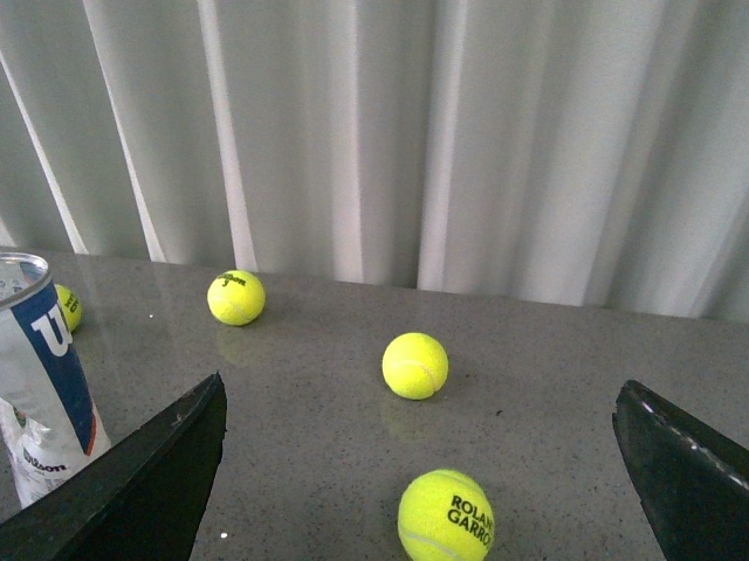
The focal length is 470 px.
1. Is the can located at (x=53, y=429) less than 70 centimetres from the gripper's fingertips? Yes or no?
Yes.
2. For a straight-on approach to the ball located at (x=446, y=519), what lateral and vertical repositioning does the gripper need first? I need it in cm.
Right: 4.0 centimetres; down: 22.4 centimetres.
3. How far in the gripper's pointing direction does the ball located at (x=446, y=519) lie beyond the fingertips? I need it in cm.
11.6 centimetres.
